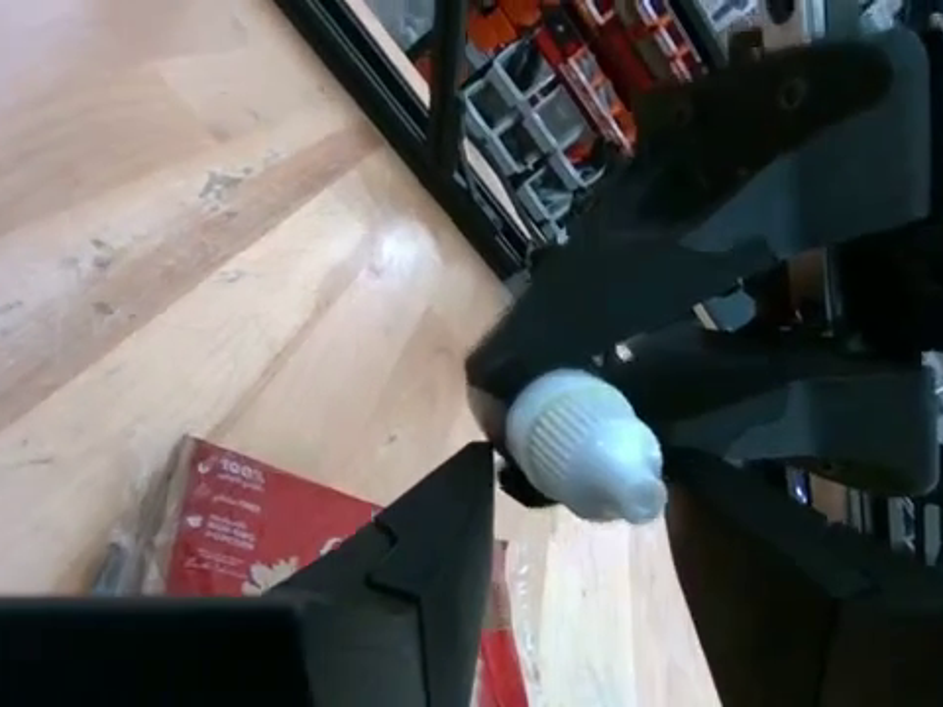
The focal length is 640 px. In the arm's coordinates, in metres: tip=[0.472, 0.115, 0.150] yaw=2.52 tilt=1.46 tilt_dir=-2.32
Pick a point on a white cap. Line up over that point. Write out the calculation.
White cap: pixel (584, 450)
Going straight down, the gripper lands at: (577, 464)
Offset right in the image: about -0.015 m
Offset up in the image: about -0.020 m (measured parallel to the ground, though from here the point appears above the landing spot)
Image right, in the arm's axes = (cos(yaw), sin(yaw)) = (cos(2.52), sin(2.52)) = (-0.813, 0.582)
Image up, in the arm's axes = (-sin(yaw), cos(yaw)) = (-0.582, -0.813)
Move = offset right * image right + offset up * image up = -0.015 * (-0.813, 0.582) + (-0.020) * (-0.582, -0.813) = (0.024, 0.008) m
Target = tip + move = (0.472, 0.115) + (0.024, 0.008) = (0.496, 0.123) m
Distance to move = sqrt(0.024^2 + 0.008^2) = 0.025 m
Lined up already (within 0.02 m)? 0.025 >= 0.02, so no
